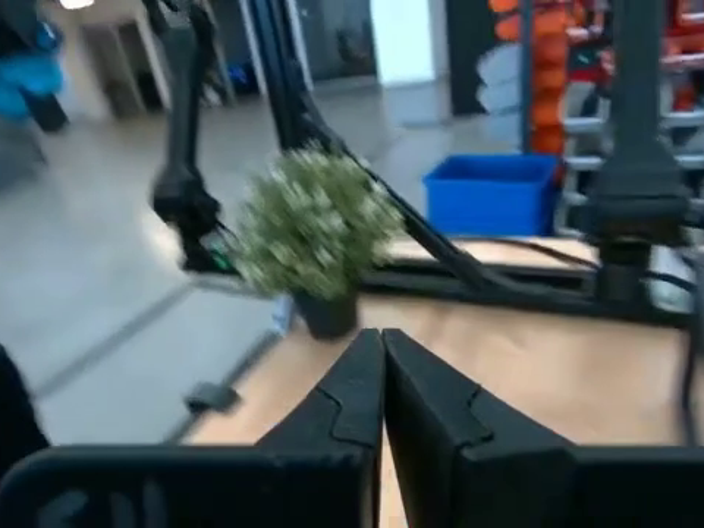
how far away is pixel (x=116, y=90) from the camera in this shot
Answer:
About 557 cm
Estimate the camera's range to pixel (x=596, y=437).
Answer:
About 39 cm
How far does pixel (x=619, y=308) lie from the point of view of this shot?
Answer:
About 50 cm
